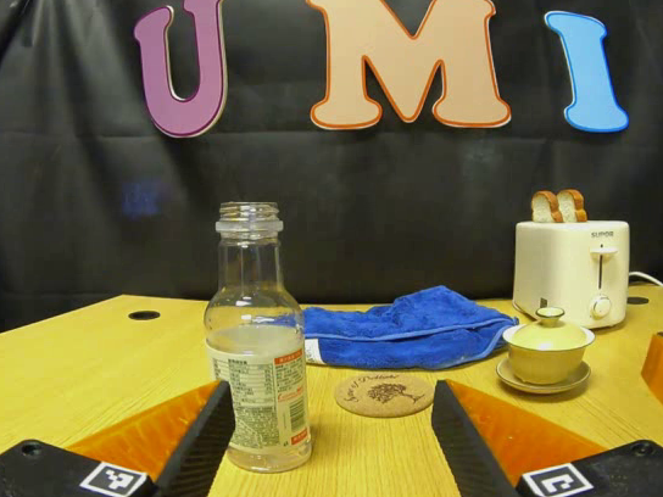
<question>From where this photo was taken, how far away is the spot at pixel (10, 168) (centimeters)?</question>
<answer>62.8 centimeters</answer>
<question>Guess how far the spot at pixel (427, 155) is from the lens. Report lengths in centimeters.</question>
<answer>62.3 centimeters</answer>
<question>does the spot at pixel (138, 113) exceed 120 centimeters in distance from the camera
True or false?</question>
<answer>False</answer>
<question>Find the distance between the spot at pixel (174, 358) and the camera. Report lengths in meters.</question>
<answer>0.425 meters</answer>
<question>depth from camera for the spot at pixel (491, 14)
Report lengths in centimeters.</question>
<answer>56.8 centimeters</answer>
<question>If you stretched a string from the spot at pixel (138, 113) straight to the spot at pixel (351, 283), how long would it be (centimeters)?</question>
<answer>54.5 centimeters</answer>
